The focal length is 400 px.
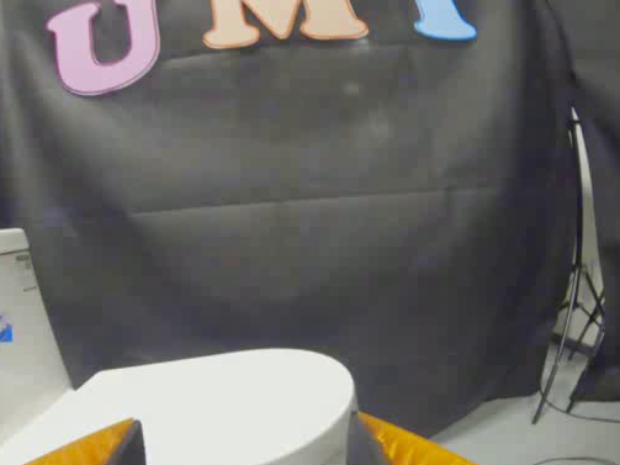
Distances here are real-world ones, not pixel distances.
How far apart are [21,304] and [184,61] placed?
24.91 inches

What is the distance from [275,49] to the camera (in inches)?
30.26

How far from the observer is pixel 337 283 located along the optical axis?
77.8cm

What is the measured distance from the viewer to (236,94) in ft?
2.518

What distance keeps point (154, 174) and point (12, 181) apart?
35.7cm

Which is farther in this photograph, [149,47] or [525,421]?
[525,421]

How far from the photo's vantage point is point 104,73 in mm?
758

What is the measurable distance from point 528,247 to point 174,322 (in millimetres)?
802

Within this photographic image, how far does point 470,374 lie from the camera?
0.838 meters

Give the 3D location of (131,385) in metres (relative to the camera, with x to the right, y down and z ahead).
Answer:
(-0.215, 0.212, 0.424)

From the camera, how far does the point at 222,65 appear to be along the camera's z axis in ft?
2.507

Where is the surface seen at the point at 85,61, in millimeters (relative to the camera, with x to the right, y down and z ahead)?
(-494, -476, 756)

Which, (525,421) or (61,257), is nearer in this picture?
(61,257)

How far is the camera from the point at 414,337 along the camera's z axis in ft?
2.619

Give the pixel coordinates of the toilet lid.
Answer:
(216, 416)

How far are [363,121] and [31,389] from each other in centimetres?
80.0

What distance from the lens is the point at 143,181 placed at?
763 millimetres

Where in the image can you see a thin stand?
(582, 300)

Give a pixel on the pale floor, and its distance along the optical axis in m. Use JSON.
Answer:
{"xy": [498, 431], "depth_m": 0.818}
